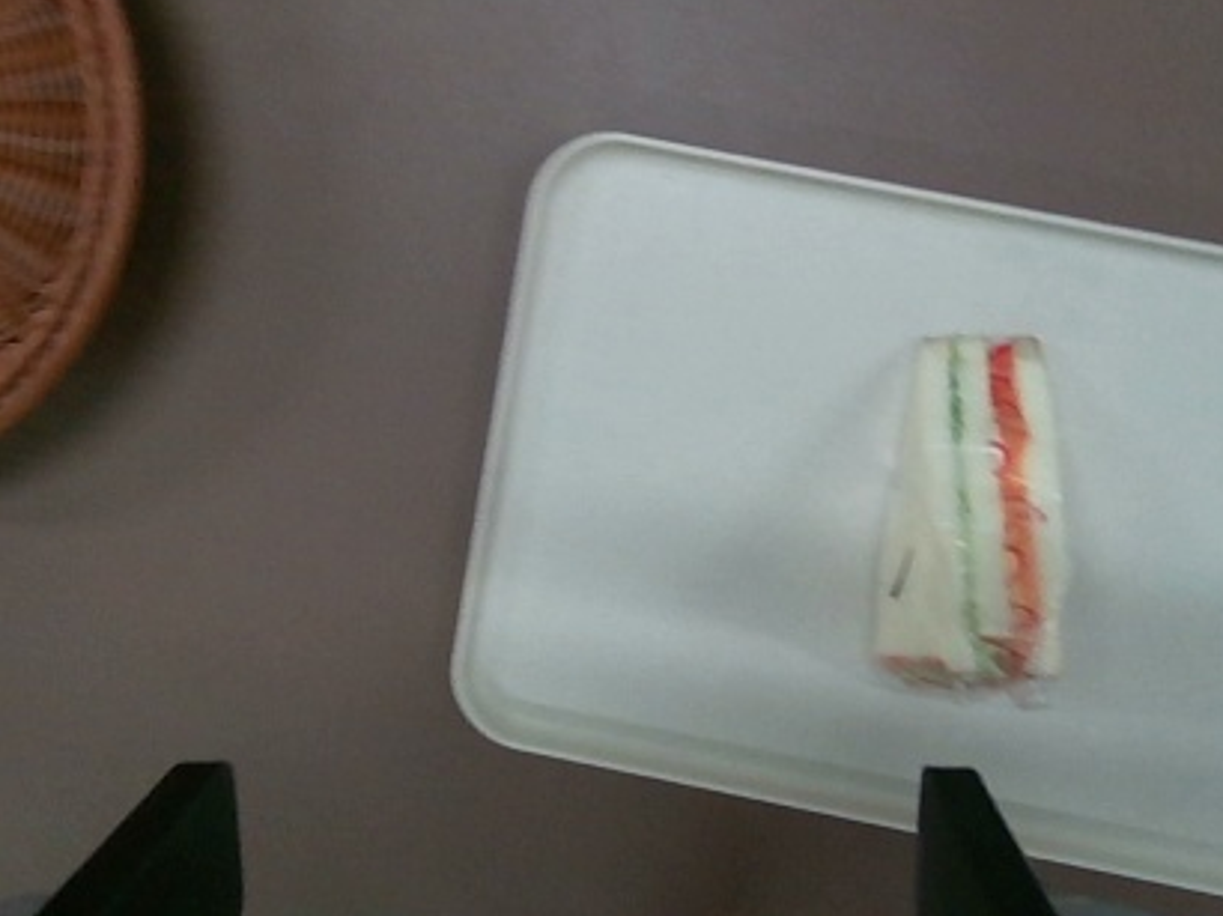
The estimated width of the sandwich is 2.7 in.
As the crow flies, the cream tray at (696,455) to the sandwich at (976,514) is 4.8 in.
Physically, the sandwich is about 5.5 in in length.
